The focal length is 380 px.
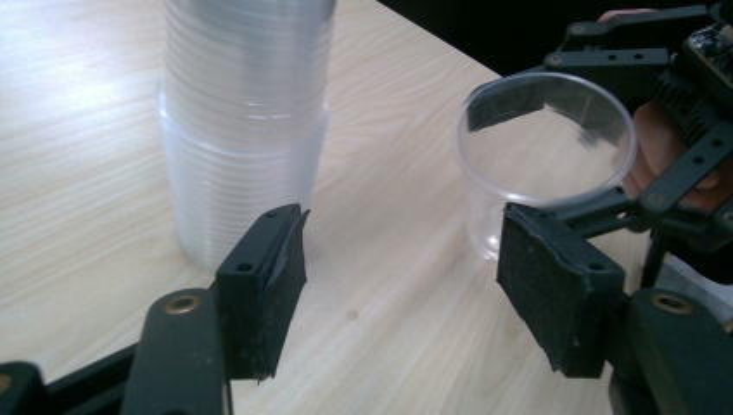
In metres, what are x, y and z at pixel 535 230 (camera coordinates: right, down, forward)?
(0.038, 0.005, 0.085)

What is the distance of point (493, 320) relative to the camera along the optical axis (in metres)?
0.234

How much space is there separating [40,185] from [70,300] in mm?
77

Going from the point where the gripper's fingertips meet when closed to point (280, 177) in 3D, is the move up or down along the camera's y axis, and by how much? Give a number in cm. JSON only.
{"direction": "up", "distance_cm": 2.0}

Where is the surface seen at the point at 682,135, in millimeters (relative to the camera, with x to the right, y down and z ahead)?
(141, -32, 167)

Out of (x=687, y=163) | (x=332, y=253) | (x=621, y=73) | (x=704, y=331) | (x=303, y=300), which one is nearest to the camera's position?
(x=704, y=331)

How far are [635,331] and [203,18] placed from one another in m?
0.135

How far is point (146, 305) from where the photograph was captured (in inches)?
7.18

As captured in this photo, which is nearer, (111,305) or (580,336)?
(580,336)

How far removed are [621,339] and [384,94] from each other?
0.337 metres

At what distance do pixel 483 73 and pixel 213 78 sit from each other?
0.418 meters

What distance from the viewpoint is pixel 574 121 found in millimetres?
175

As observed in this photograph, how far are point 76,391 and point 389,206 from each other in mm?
224

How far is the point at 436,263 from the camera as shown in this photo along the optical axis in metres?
0.251

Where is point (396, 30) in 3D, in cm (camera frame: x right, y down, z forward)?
(3.9, -22.9, 48.2)

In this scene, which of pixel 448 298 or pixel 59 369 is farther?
pixel 448 298

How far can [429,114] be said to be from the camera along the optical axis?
371mm

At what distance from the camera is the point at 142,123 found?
25.8 cm

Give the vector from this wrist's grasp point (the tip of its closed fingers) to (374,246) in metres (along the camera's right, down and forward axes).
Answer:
(-0.005, 0.018, 0.132)

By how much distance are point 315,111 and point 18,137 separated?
19.9 cm

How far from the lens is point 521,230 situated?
0.293 feet

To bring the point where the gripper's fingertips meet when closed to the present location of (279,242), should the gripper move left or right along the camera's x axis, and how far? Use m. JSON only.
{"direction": "left", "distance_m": 0.029}

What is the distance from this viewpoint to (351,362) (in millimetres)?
193

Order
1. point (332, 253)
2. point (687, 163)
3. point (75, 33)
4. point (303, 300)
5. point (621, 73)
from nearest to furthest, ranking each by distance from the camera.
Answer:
point (687, 163), point (621, 73), point (303, 300), point (332, 253), point (75, 33)

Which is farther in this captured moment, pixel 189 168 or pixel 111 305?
pixel 111 305

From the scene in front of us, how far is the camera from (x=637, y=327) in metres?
0.061

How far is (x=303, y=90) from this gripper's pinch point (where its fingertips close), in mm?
67
